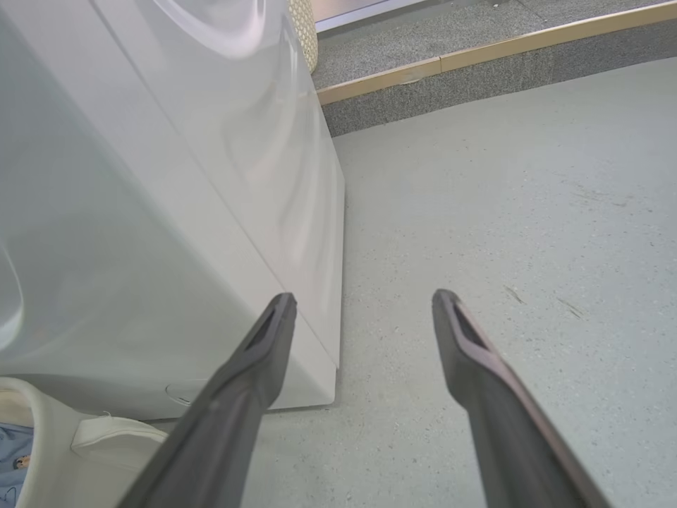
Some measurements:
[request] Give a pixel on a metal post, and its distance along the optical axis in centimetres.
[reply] Not visible
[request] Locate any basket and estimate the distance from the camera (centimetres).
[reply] <47, 424>, 28.4 cm
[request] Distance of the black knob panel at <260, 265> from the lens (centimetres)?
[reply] Black knob panel not visible
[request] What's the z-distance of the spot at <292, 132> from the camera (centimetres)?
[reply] Approximately 41.7 cm
